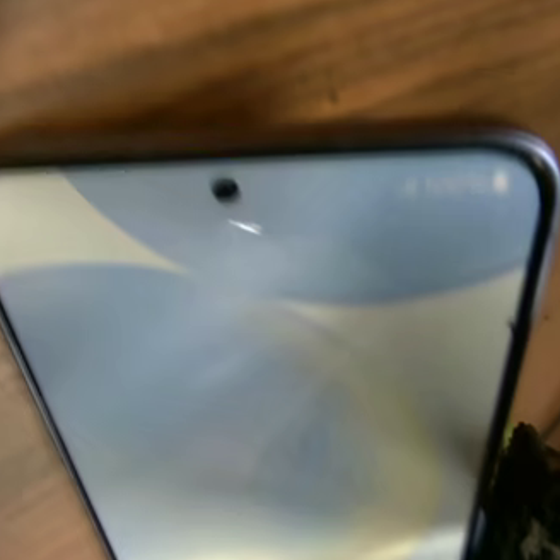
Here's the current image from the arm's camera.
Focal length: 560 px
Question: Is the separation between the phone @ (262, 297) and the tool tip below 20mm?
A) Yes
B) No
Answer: B

